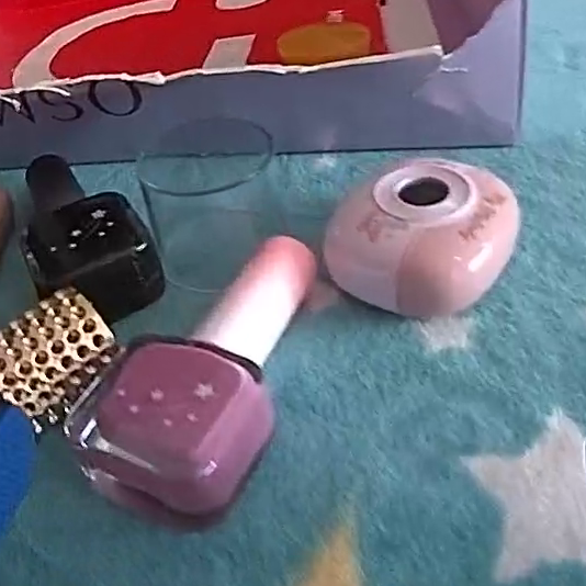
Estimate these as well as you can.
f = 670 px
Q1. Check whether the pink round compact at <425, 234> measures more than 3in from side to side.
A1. no

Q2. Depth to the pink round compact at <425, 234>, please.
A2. 6.2in

